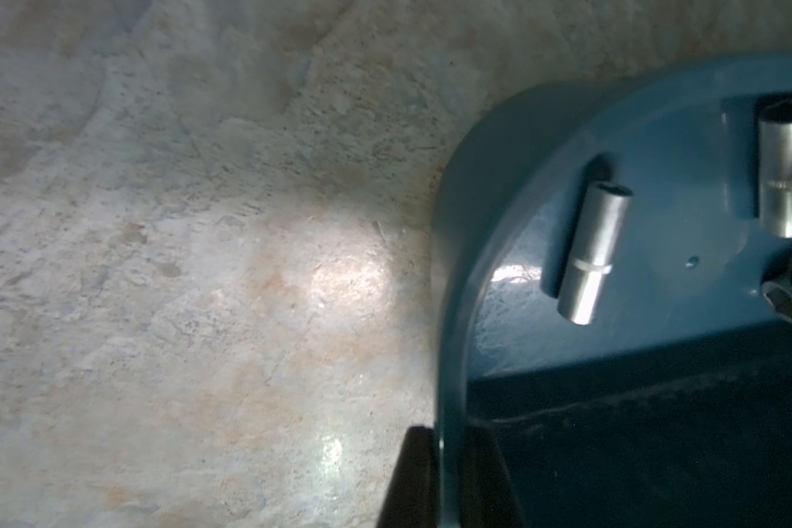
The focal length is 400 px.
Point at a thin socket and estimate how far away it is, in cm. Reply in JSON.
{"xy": [606, 197], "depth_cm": 13.3}
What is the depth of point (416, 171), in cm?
12.6
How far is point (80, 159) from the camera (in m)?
0.104
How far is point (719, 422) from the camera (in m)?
0.180
